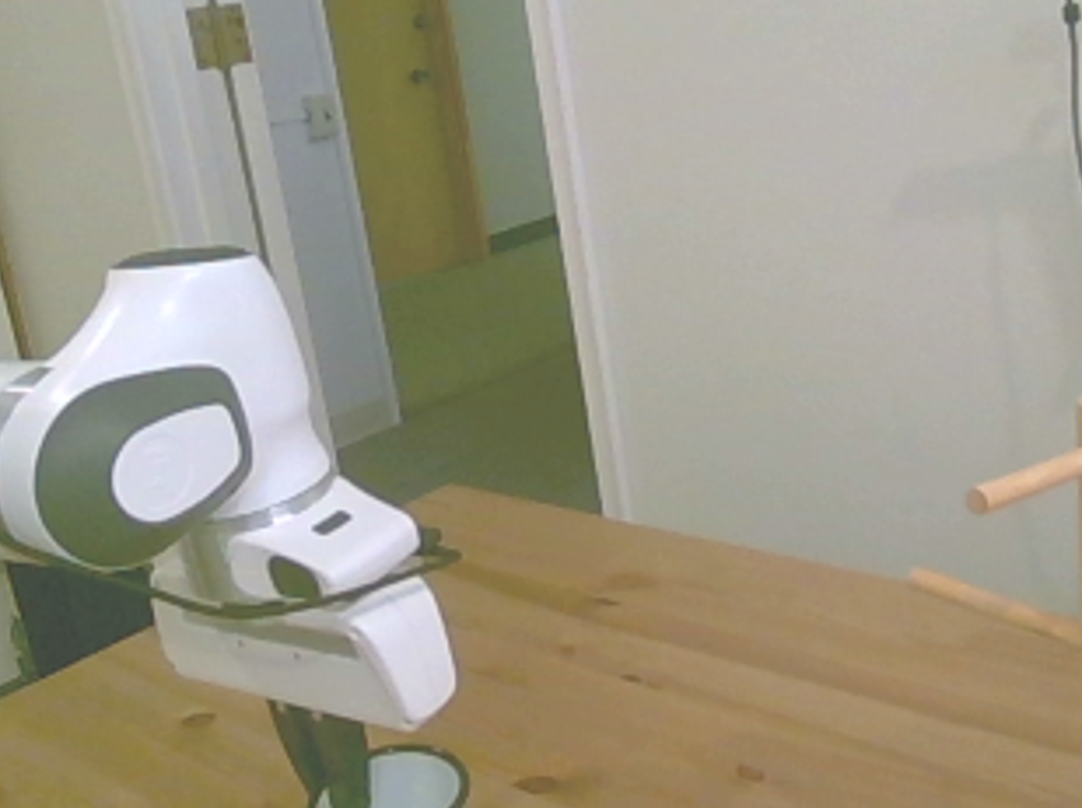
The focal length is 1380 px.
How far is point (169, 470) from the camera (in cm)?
61.9
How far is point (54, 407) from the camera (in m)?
0.598
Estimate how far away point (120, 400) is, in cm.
60.6
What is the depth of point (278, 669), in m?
0.742
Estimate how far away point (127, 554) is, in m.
0.612
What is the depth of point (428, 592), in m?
0.708
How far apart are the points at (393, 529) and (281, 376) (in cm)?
9.6
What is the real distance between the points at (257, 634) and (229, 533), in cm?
8.3
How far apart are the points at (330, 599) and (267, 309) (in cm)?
14.7
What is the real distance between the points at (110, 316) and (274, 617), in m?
0.189
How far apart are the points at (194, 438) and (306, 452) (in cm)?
8.8
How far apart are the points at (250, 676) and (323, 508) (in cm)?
12.1
